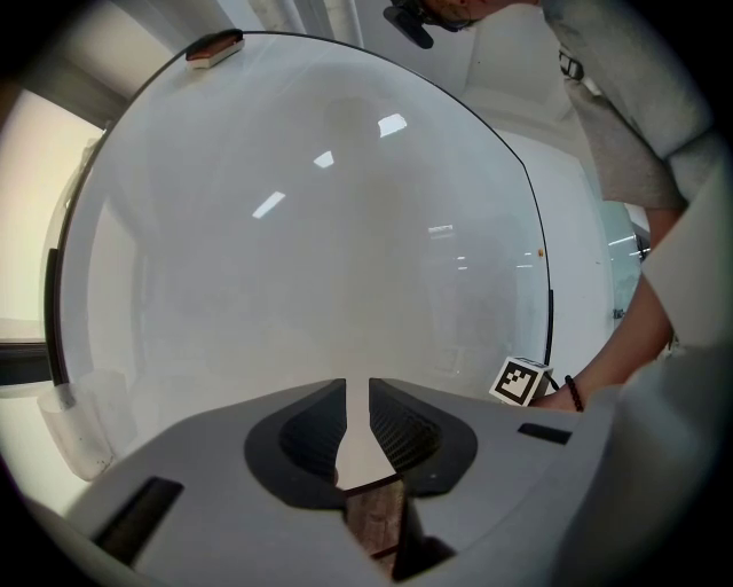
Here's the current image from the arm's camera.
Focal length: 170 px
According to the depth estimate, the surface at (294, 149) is 155 mm from the camera.
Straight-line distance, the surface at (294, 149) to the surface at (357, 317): 203 mm.
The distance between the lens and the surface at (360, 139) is 187 mm.
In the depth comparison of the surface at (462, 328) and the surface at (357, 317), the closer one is the surface at (357, 317).
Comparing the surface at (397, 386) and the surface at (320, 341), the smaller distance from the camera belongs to the surface at (397, 386).
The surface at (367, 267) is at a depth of 184 mm.
